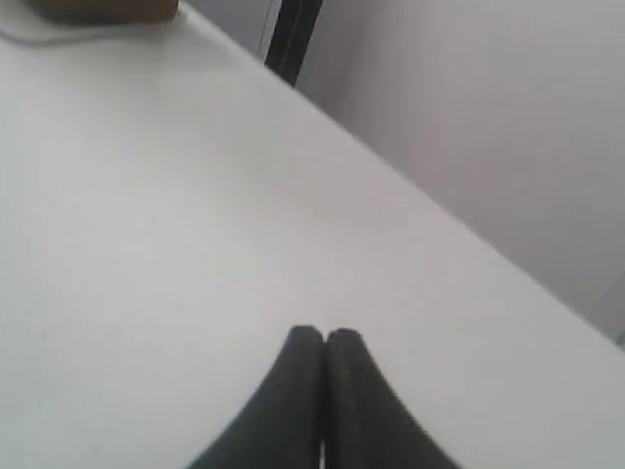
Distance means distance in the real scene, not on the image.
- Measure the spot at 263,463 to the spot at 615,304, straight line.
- approx 106.1 centimetres
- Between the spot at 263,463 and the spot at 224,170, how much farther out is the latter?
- Estimated 48.7 centimetres.
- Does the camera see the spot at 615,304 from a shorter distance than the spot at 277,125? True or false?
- false
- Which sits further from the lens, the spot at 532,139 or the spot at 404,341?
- The spot at 532,139 sits farther back.
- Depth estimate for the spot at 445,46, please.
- I'd say 111.8 centimetres.
